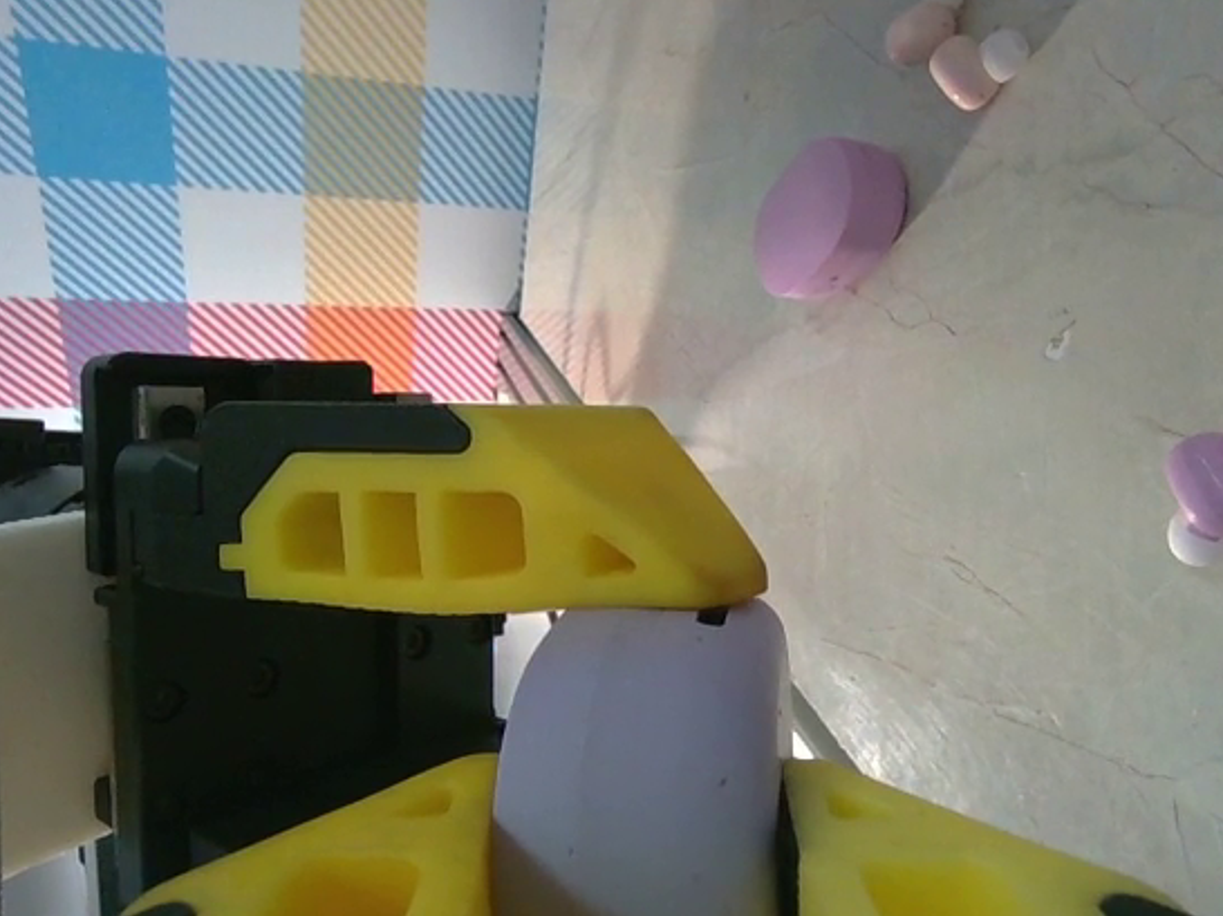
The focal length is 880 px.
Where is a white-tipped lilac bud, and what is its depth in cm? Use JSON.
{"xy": [1212, 489], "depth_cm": 17.3}
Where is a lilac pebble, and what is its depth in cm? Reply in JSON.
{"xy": [832, 218], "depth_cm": 26.8}
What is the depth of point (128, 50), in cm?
58.9
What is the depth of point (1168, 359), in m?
0.193
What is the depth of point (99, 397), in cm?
13.1
